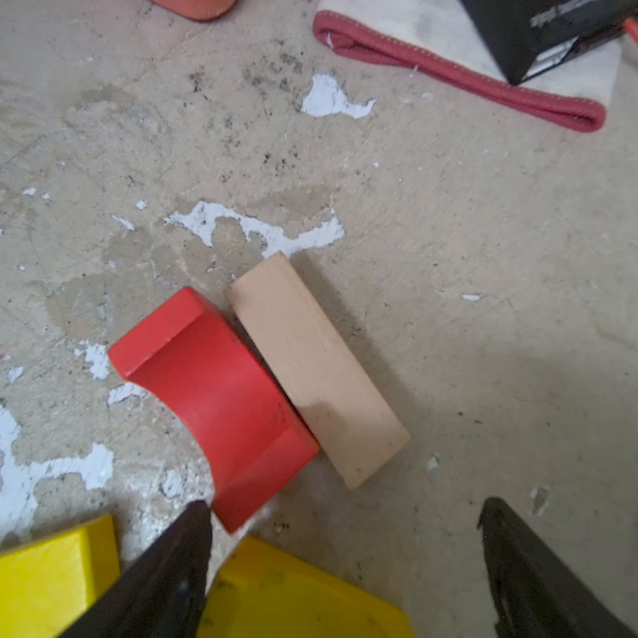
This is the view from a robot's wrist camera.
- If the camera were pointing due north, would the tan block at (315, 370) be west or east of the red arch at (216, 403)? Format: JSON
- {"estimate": "east"}
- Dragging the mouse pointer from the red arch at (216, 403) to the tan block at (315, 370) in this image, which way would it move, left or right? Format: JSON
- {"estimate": "right"}
